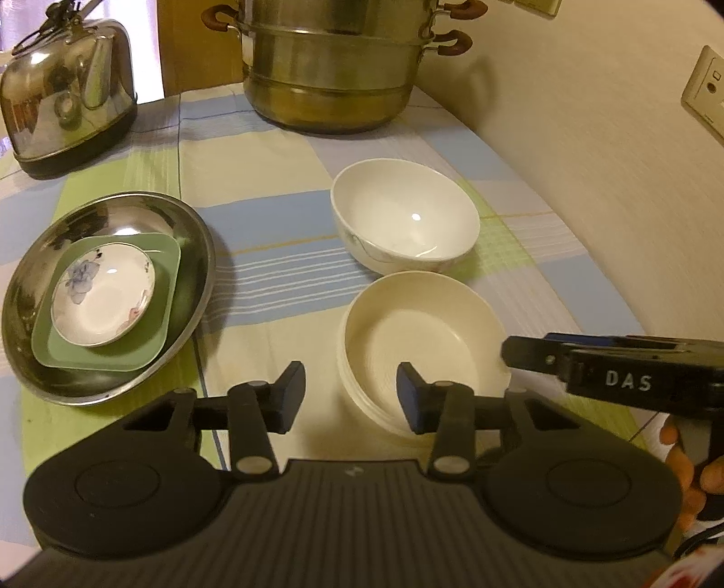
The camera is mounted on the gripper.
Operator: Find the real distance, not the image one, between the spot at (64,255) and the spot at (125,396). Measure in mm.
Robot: around 162 millimeters
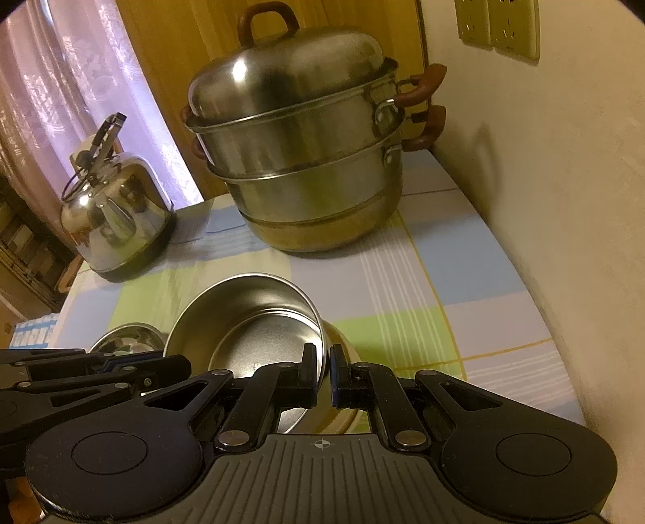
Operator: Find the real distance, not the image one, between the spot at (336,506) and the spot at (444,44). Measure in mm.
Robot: around 541 millimeters
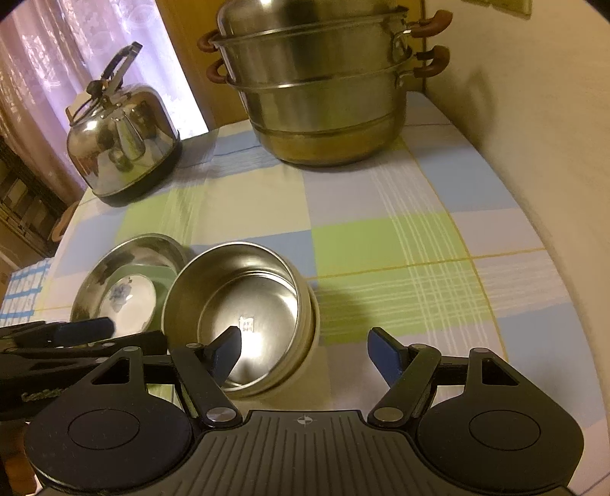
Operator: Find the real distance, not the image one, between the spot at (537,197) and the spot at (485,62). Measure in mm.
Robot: around 218 millimeters
